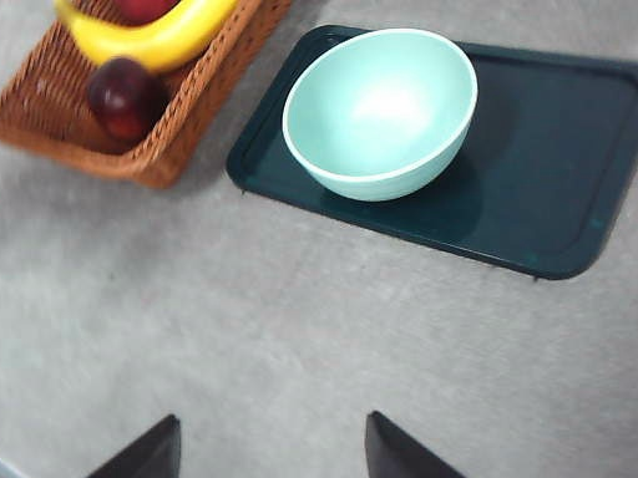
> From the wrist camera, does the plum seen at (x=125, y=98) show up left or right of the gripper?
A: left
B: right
A
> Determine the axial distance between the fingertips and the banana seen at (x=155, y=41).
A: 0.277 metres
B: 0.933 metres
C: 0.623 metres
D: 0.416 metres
D
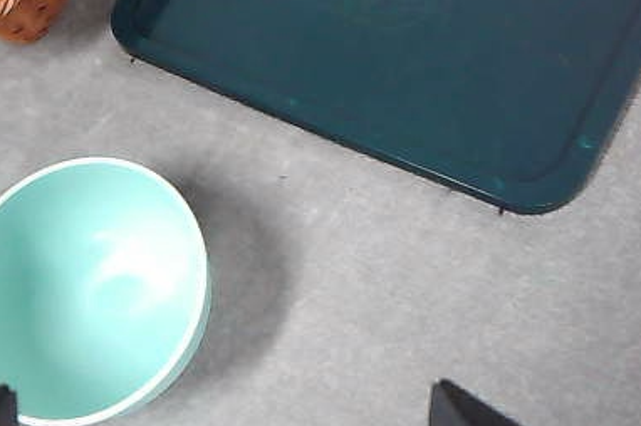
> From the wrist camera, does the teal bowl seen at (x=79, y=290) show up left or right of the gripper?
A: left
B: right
A
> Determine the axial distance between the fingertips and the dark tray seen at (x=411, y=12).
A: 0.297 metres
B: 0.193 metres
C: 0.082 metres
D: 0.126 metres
A
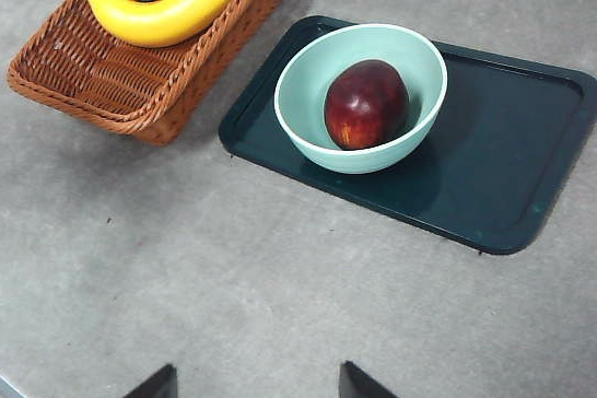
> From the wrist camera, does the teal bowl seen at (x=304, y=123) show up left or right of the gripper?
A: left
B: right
B
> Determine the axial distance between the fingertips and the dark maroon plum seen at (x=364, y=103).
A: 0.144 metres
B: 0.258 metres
B
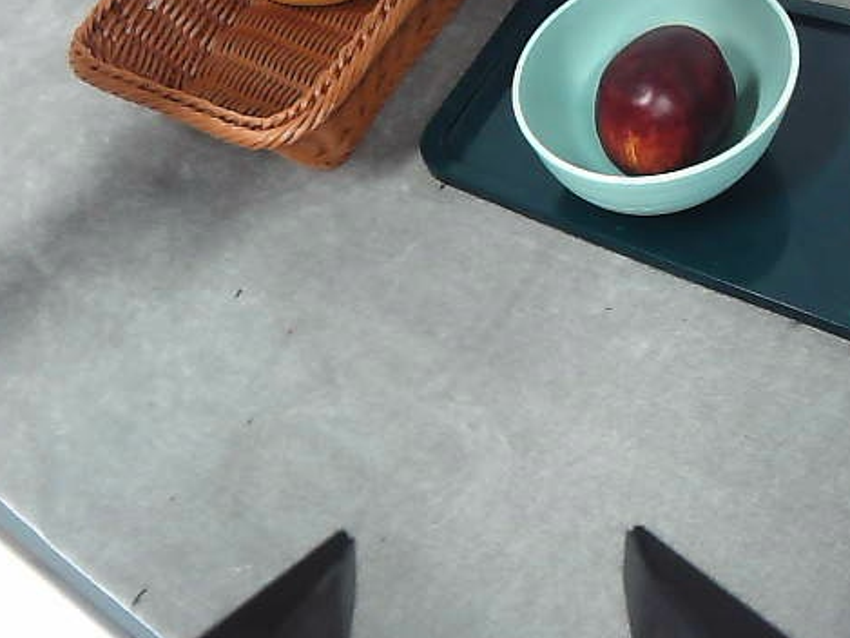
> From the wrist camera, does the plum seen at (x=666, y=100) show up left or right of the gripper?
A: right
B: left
A
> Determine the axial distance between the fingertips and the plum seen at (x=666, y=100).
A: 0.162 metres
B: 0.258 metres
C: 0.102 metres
B
